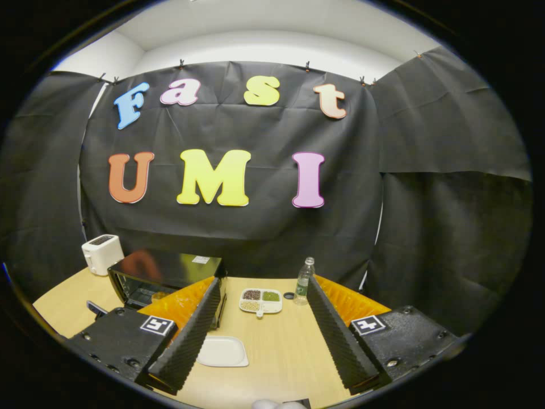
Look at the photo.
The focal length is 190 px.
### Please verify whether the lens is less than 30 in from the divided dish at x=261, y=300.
yes

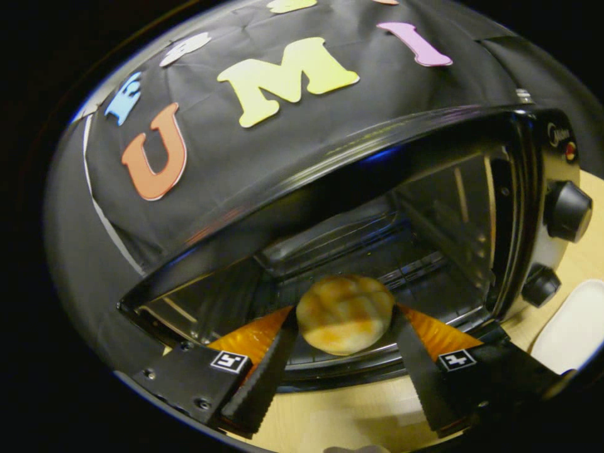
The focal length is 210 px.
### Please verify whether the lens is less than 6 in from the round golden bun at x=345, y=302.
yes

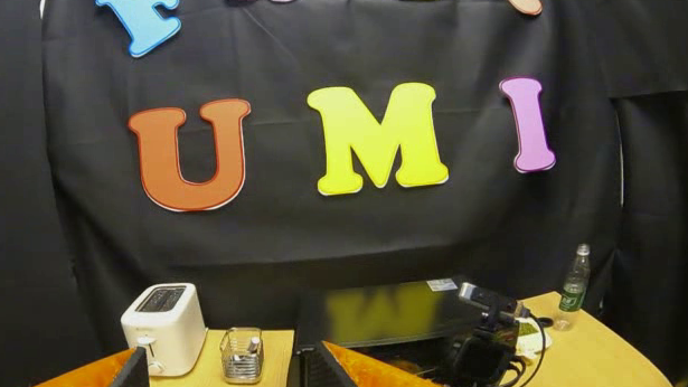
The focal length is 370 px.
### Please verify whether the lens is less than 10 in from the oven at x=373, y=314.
no

